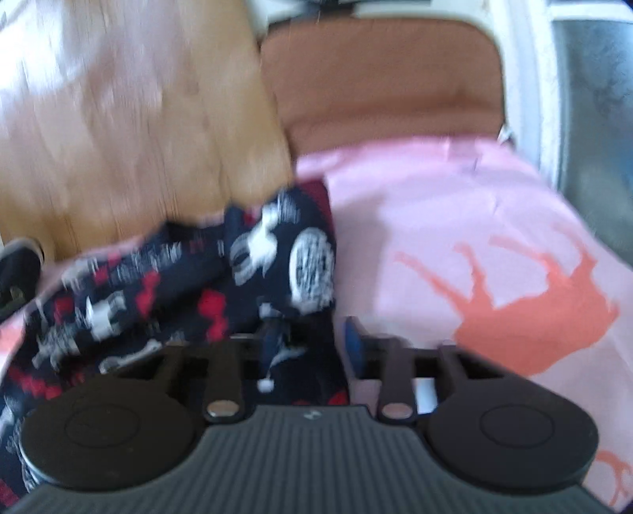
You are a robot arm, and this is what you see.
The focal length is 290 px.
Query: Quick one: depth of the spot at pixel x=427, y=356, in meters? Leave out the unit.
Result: 0.081
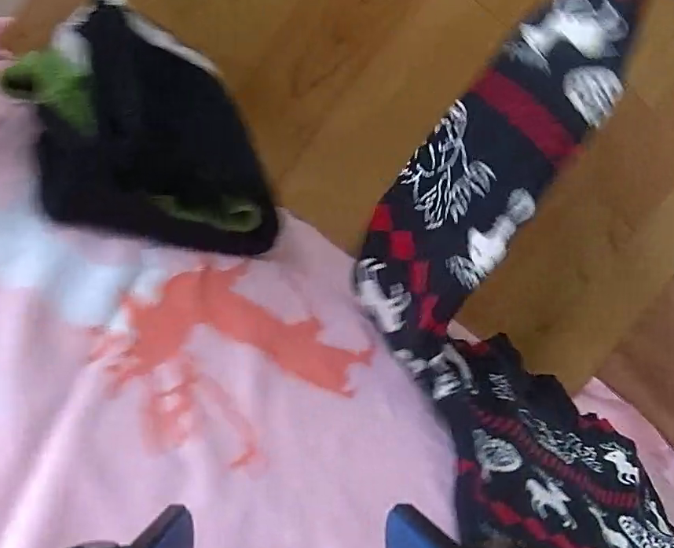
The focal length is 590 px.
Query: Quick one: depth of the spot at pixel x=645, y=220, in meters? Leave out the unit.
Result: 0.603
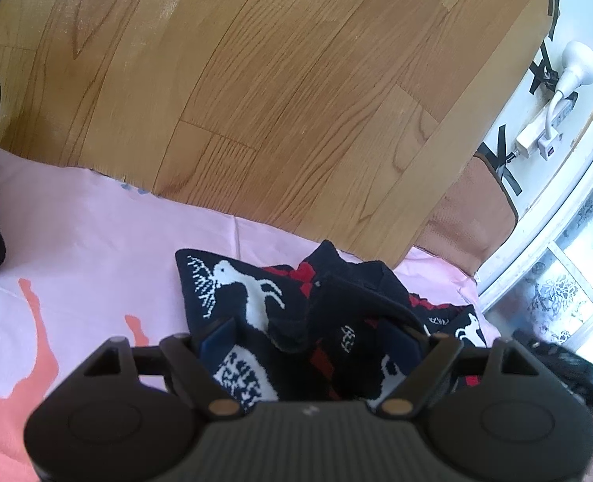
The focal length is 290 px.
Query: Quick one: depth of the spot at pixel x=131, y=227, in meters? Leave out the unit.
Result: 0.204
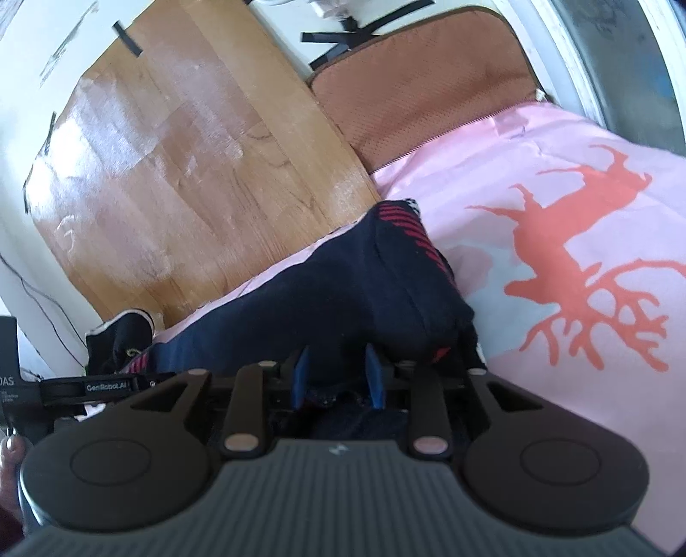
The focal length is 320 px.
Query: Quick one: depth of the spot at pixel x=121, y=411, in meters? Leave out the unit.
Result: 0.058
